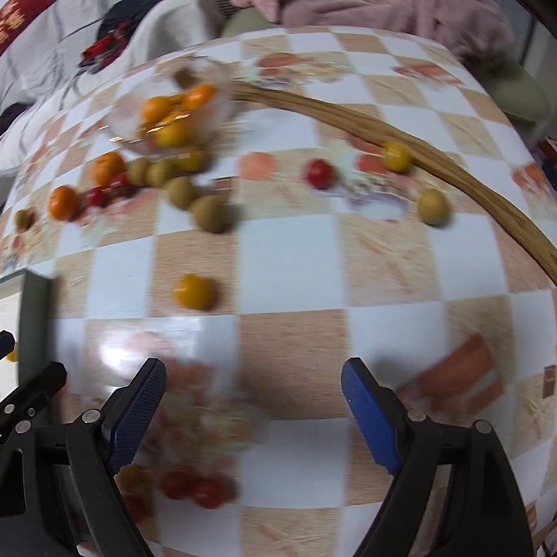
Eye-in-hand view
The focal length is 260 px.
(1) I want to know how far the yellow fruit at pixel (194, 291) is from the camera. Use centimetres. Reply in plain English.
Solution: The depth of the yellow fruit at pixel (194, 291) is 15.4 centimetres.
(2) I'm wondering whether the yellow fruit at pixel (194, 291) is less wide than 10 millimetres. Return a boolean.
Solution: False
